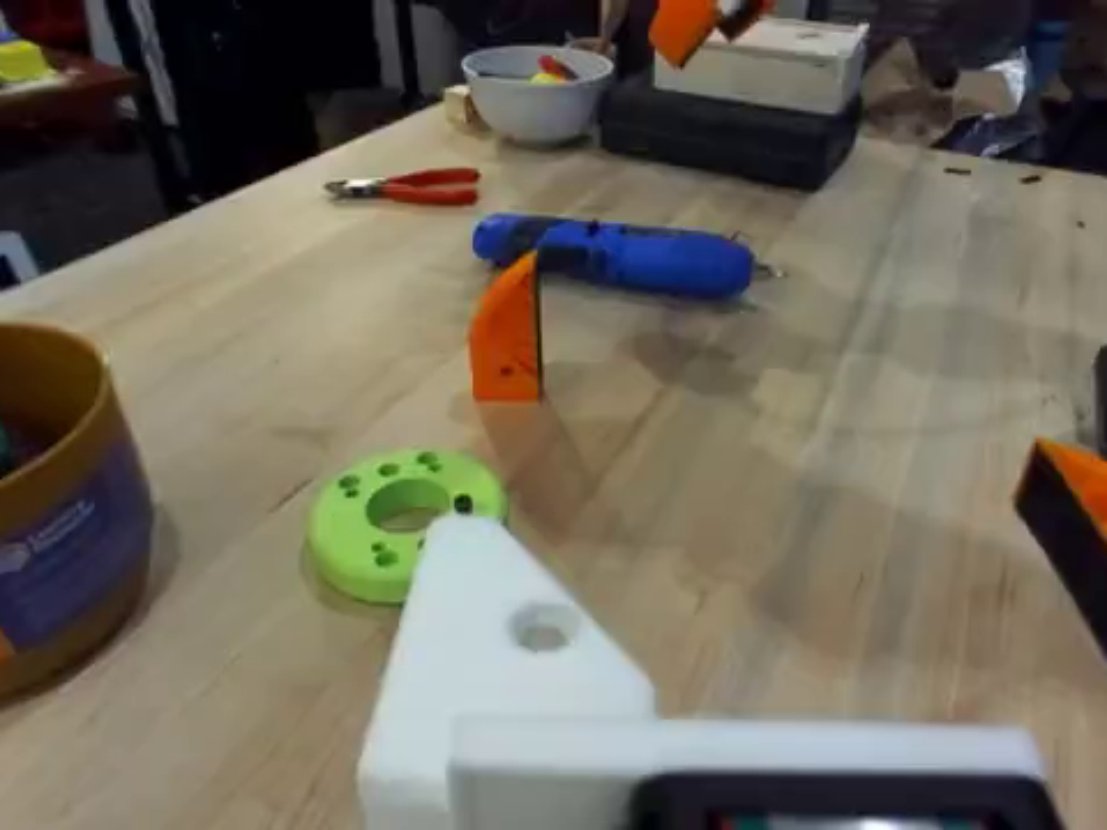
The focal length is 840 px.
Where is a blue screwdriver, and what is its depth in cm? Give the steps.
Location: (665, 261)
Opposite edges: (473, 236), (752, 271)
Size in the image = √((752 − 473)² + (271 − 236)²) = 281 px
Physical size ≈ 20.5 cm
Depth = focal length × physical size / size in the image = 840 × 20.5 / 281 = 61.3 cm
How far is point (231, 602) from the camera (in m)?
0.364
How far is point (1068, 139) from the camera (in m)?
1.646
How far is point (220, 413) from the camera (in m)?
0.473
